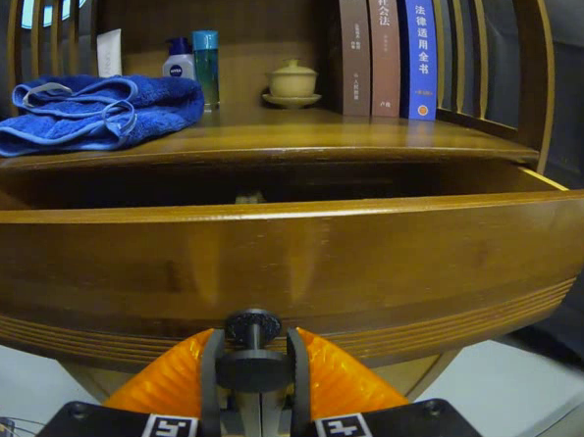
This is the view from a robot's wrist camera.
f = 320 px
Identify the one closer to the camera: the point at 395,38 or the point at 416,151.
The point at 416,151 is in front.
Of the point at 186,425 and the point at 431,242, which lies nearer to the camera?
It looks like the point at 186,425 is nearer.
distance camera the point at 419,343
About 15.1 centimetres from the camera.
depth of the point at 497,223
It's roughly 13.4 centimetres from the lens.
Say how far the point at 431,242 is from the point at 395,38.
Around 34.0 centimetres.
